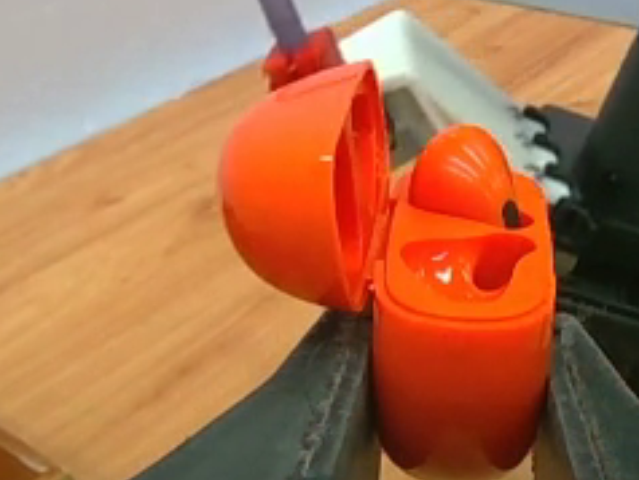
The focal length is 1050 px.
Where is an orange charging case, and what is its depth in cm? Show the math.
Position in the image: (438, 248)
Opposite edges: (288, 84), (539, 423)
Size in pixels = √((539 - 288)² + (423 - 84)²) = 422 px
Real size ≈ 4.9 cm
Distance = focal length · real size / size in pixels = 1050 · 4.9 / 422 = 12.2 cm
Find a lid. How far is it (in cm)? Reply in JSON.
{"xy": [302, 181], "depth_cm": 11.2}
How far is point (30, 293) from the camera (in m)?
0.559
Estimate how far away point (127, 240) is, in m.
0.601
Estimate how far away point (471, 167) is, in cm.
13.2
